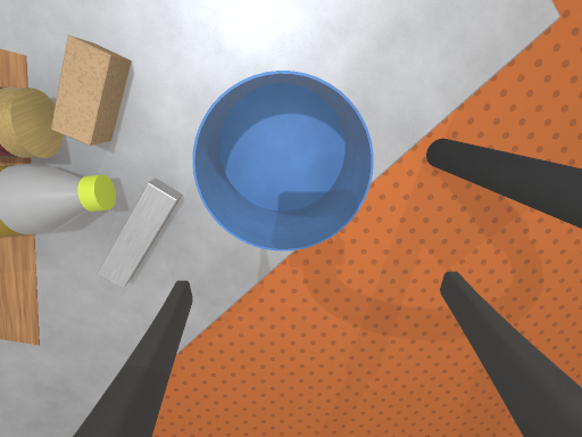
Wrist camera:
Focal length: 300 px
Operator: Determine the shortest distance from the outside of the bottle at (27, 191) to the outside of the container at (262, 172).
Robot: Around 9.3 cm
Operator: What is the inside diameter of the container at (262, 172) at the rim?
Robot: Around 11.5 cm
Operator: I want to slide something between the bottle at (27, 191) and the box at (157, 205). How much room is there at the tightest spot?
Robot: Around 1.5 cm
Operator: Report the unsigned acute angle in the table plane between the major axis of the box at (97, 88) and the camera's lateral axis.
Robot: Around 65 degrees
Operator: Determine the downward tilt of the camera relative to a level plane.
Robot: Around 69 degrees
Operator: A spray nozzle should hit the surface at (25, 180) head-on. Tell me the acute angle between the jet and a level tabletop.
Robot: Around 37 degrees
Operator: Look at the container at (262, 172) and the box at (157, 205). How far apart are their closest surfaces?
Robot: Around 4.5 cm
